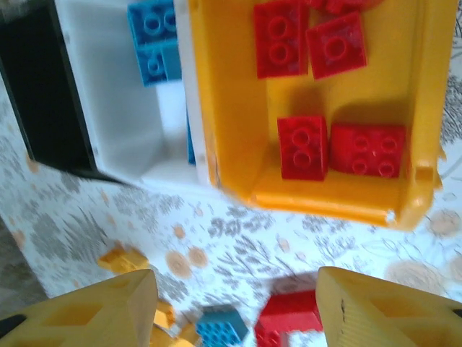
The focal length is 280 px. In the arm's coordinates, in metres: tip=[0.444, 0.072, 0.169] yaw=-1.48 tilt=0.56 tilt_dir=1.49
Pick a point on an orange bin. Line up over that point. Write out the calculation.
Orange bin: at (400, 90)
Spot straight below the gripper: (332, 166)
Offset right in the image: about 0.034 m
Offset up in the image: about 0.053 m
Image right, in the arm's axes = (cos(yaw), sin(yaw)) = (cos(-1.48), sin(-1.48)) = (0.091, -0.996)
Image up, in the arm's axes = (-sin(yaw), cos(yaw)) = (0.996, 0.091)
Move = offset right * image right + offset up * image up = 0.034 * (0.091, -0.996) + 0.053 * (0.996, 0.091) = (0.056, -0.029) m
Target = tip + move = (0.444, 0.072) + (0.056, -0.029) = (0.500, 0.043) m
Distance to move = sqrt(0.056^2 + (-0.029)^2) = 0.063 m
Already lined up (within 0.02 m)? 0.063 >= 0.02, so no
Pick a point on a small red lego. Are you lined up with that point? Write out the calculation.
Small red lego: at (279, 19)
Spot straight below the gripper: (332, 166)
Offset right in the image: about -0.041 m
Offset up in the image: about 0.097 m
Image right, in the arm's axes = (cos(yaw), sin(yaw)) = (cos(-1.48), sin(-1.48)) = (0.091, -0.996)
Image up, in the arm's axes = (-sin(yaw), cos(yaw)) = (0.996, 0.091)
Move = offset right * image right + offset up * image up = -0.041 * (0.091, -0.996) + 0.097 * (0.996, 0.091) = (0.093, 0.050) m
Target = tip + move = (0.444, 0.072) + (0.093, 0.050) = (0.537, 0.122) m
Distance to move = sqrt(0.093^2 + 0.050^2) = 0.106 m
Lined up (within 0.02 m)? 0.106 >= 0.02, so no
